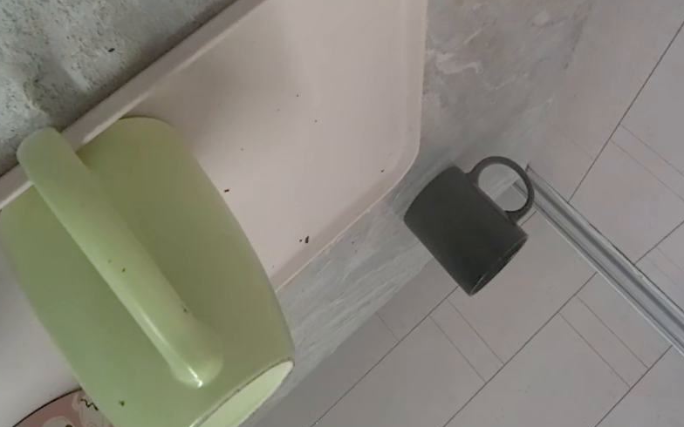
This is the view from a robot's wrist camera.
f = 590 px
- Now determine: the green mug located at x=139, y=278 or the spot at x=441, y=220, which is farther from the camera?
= spot at x=441, y=220
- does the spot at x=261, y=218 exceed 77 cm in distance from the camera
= No.
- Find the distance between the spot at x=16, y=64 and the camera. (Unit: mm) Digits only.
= 179
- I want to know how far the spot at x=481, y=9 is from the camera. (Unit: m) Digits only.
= 0.39
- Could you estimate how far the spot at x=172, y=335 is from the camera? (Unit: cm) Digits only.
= 18
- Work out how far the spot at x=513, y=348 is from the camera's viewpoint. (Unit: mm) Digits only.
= 908
